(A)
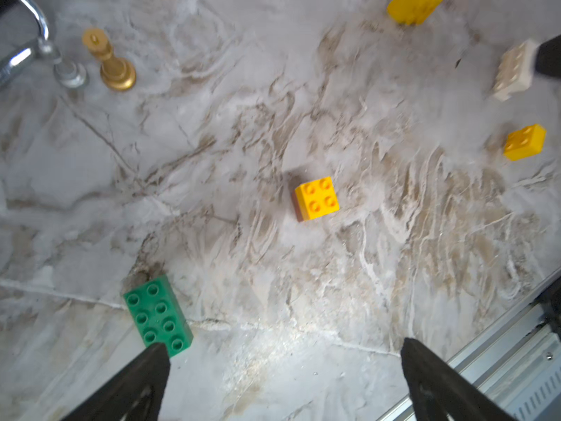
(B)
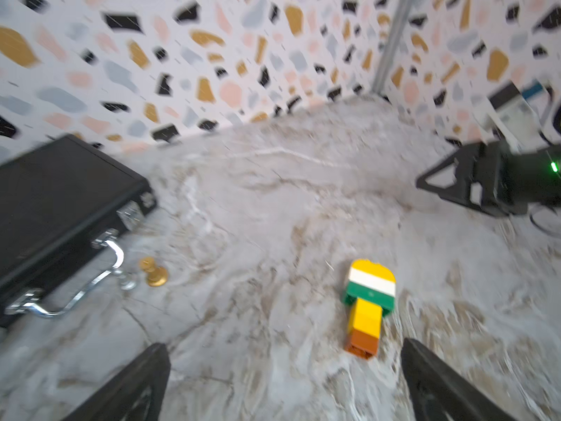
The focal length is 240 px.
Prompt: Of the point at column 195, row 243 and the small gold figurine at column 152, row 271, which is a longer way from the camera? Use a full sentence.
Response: Between the point at column 195, row 243 and the small gold figurine at column 152, row 271, the more distant from the lens is the point at column 195, row 243.

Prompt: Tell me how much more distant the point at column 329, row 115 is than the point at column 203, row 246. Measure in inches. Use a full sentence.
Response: Depth-wise, the point at column 329, row 115 exceeds the point at column 203, row 246 by 10.7 inches.

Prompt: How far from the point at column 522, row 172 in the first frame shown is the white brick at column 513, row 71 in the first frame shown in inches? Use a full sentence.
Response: The point at column 522, row 172 in the first frame shown lies at a distance from the white brick at column 513, row 71 in the first frame shown of about 5.1 inches.

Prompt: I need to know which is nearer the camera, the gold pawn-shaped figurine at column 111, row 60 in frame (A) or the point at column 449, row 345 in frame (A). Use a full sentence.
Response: Looking at the gold pawn-shaped figurine at column 111, row 60 in frame (A) and the point at column 449, row 345 in frame (A), what sits nearer the lens is the gold pawn-shaped figurine at column 111, row 60 in frame (A).

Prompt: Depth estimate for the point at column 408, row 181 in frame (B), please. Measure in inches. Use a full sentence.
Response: The point at column 408, row 181 in frame (B) lies at roughly 19.9 inches from the camera.

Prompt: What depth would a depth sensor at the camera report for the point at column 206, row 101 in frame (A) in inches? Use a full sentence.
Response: In camera coordinates, the point at column 206, row 101 in frame (A) has a depth of 9.8 inches.

